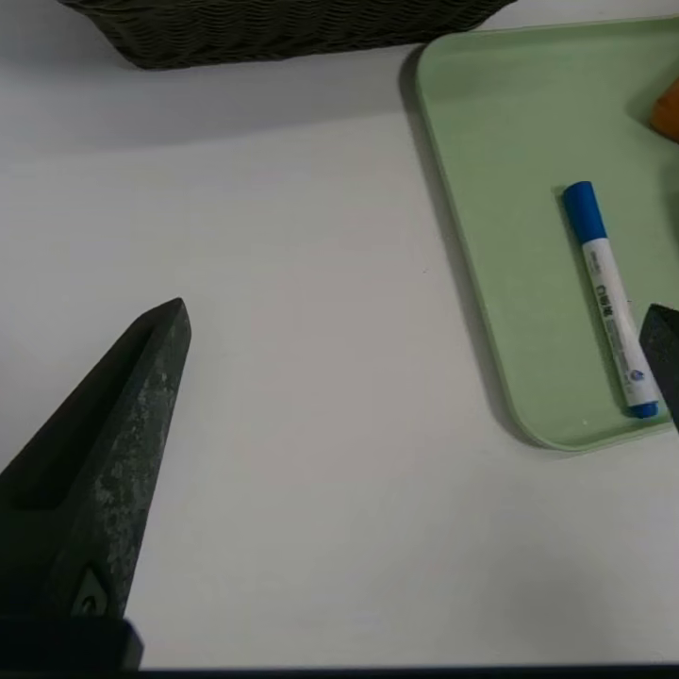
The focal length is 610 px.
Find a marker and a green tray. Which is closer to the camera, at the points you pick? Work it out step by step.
Marker: at (624, 361), depth ≈ 34.4 cm
Green tray: at (537, 95), depth ≈ 39.8 cm
Comparison: 34.4 < 39.8
Closer: marker
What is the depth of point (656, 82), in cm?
41.7
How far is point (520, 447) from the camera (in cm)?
33.8
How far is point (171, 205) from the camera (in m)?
0.34
